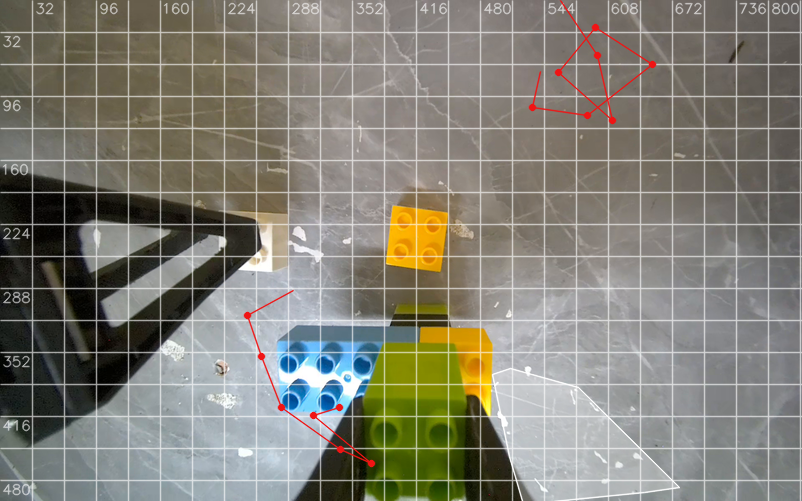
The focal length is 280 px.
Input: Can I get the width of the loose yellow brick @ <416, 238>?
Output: 2.8 centimeters, roughly.
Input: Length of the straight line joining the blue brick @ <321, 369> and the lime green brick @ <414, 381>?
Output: ~5.2 centimeters
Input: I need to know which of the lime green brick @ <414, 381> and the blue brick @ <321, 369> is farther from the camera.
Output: The farther one is the blue brick.
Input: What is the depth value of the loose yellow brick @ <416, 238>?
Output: Estimated at 13.9 centimeters.
